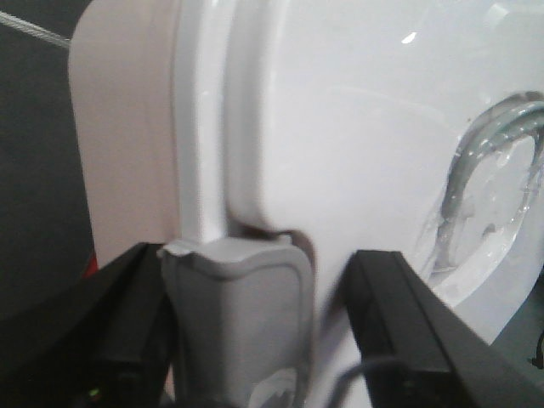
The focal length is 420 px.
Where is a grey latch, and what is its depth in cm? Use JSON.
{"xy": [238, 314], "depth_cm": 8.5}
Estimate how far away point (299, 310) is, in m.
0.099
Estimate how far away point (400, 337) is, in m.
0.077
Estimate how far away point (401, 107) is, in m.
0.113
